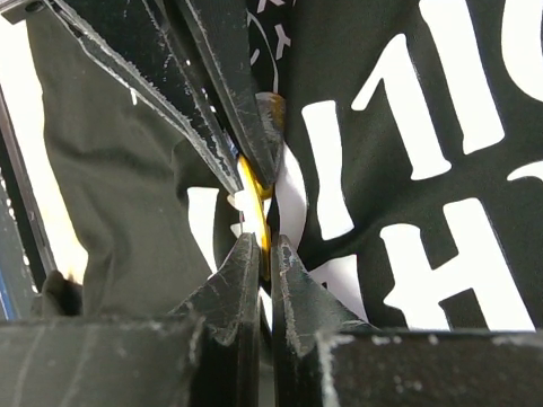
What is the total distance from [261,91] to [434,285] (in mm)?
86

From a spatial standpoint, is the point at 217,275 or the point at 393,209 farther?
the point at 393,209

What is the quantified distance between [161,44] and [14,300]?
34.7cm

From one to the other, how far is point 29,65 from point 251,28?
0.220 m

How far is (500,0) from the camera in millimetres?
117

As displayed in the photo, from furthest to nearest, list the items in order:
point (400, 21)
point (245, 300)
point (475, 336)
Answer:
1. point (400, 21)
2. point (245, 300)
3. point (475, 336)

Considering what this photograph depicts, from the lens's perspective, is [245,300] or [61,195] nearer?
[245,300]

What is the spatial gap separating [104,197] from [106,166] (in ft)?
0.061

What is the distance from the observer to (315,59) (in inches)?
5.86

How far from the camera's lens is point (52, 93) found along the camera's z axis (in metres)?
0.278

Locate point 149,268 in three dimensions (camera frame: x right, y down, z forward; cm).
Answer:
(-6.5, 3.5, 23.6)

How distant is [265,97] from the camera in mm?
156

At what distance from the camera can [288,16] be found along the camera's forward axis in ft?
0.509

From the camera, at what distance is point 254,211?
5.54 inches

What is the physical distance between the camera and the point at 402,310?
0.453ft

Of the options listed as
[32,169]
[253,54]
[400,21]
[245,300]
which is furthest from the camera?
[32,169]

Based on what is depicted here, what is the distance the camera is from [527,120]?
0.118 meters

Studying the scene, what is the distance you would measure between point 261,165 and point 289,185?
1.7 centimetres

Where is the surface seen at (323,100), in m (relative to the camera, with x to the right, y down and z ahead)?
(0.017, -0.034, 0.148)

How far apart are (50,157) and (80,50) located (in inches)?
2.78

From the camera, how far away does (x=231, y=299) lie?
8.9 centimetres

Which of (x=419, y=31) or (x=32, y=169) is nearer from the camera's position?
(x=419, y=31)

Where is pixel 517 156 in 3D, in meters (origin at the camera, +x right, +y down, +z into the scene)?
(0.067, -0.013, 0.121)
